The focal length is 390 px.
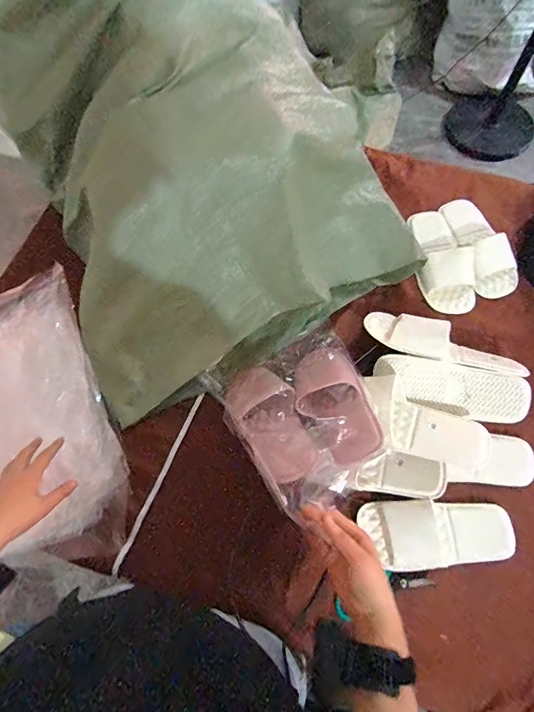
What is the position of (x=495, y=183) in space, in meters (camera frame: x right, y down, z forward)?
(0.498, -0.374, 0.844)

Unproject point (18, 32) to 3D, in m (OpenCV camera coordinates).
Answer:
(-0.362, -0.471, 0.566)

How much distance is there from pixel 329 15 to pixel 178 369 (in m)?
2.298

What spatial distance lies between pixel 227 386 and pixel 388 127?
1105 millimetres

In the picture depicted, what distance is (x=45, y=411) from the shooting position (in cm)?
66.5

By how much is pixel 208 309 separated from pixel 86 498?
1.145 ft

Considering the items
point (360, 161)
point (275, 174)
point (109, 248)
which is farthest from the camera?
point (360, 161)

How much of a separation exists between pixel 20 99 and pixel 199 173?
337 millimetres

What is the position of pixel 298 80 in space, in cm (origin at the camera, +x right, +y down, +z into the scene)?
(5.5, -48.1, 67.7)

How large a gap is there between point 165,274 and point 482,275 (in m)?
0.583

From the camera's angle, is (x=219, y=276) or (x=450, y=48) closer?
(x=219, y=276)

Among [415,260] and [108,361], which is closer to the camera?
[108,361]

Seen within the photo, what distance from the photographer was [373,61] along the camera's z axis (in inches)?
49.06

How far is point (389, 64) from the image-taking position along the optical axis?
4.118 ft

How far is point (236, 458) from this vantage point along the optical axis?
65.7cm

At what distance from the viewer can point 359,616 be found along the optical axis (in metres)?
0.419

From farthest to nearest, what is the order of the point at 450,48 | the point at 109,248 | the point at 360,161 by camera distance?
the point at 450,48 → the point at 360,161 → the point at 109,248

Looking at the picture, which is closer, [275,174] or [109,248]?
[275,174]

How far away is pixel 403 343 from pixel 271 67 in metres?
0.503

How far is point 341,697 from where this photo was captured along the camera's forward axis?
39.6 cm

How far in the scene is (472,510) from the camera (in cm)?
60.5

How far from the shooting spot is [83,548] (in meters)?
0.592

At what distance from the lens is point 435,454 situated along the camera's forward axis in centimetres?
60.7
